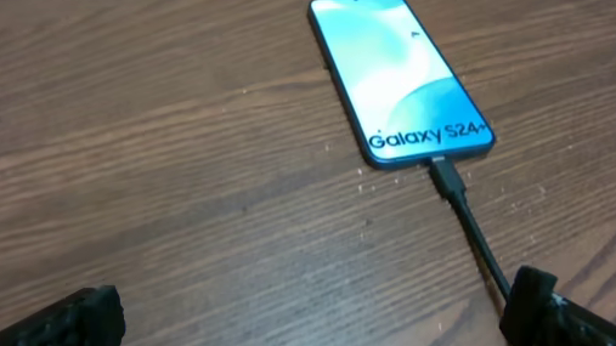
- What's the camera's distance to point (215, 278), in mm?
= 171
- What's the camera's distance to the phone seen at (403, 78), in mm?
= 246
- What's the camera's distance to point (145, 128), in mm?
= 218
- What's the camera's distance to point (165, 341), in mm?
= 154
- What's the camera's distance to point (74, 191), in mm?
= 191
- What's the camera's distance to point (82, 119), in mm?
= 219
